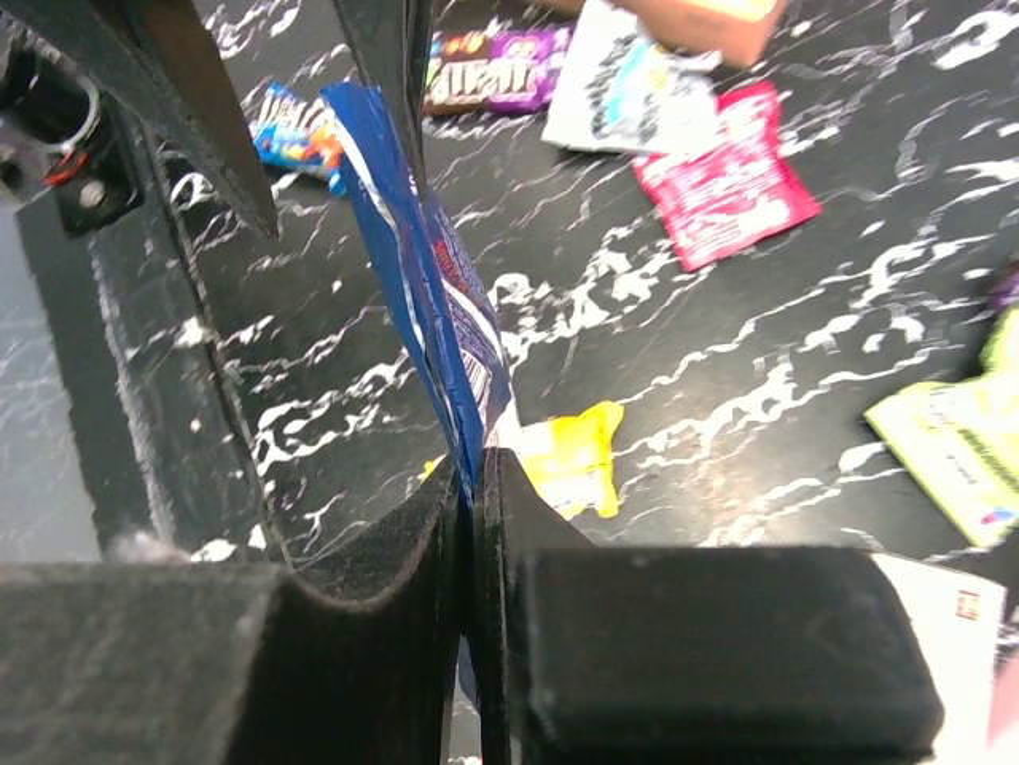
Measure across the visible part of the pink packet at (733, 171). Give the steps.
Physical size ≈ 7.6 cm
Endpoints: (657, 206), (778, 151)
Apparent size = √((778 - 657)² + (206 - 151)²) = 133 px
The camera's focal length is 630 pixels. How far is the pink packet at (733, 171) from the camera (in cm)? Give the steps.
Distance = focal length · physical size / apparent size = 630 · 7.6 / 133 = 36.0 cm
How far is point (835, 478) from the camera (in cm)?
34.2
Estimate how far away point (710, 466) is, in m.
0.357
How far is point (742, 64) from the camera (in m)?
0.399
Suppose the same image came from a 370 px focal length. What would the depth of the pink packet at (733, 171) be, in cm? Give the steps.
Distance = focal length · physical size / apparent size = 370 · 7.6 / 133 = 21.1 cm
